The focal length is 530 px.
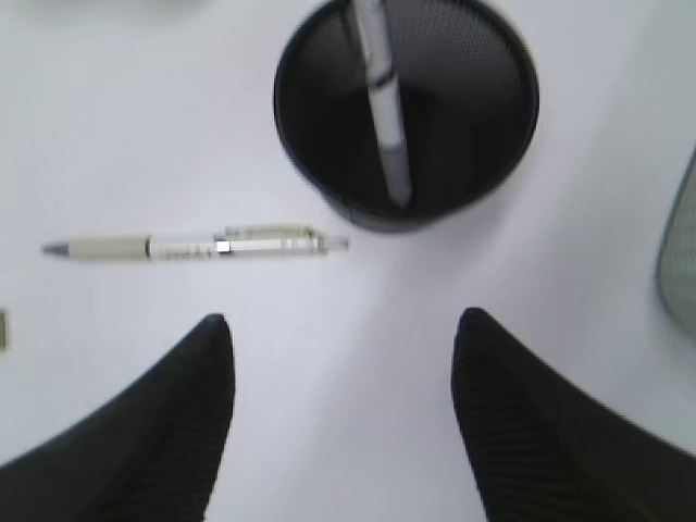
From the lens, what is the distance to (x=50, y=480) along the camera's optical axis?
0.06 meters

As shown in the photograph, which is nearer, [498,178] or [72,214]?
[498,178]

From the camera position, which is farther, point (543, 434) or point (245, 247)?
point (245, 247)

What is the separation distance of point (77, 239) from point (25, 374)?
7.0 centimetres

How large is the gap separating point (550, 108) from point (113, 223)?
8.56 inches

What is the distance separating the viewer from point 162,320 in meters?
0.26

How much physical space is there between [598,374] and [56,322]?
0.26 metres

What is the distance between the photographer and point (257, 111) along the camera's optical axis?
0.26 m

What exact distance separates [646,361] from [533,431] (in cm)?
20.6

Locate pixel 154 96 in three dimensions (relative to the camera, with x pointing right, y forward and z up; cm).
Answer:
(-9.6, 26.4, 7.1)

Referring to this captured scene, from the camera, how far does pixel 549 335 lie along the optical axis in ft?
0.82

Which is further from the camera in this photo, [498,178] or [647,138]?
[647,138]

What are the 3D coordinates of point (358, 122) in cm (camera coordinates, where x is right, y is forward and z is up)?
(0.4, 25.6, 5.7)

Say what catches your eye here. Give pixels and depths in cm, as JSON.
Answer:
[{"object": "beige pen", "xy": [196, 247], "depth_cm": 25.8}]

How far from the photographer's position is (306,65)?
7.39 inches

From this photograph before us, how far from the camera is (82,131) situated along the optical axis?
0.26 m

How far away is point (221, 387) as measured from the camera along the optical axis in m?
0.11

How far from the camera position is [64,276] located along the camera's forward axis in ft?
0.86
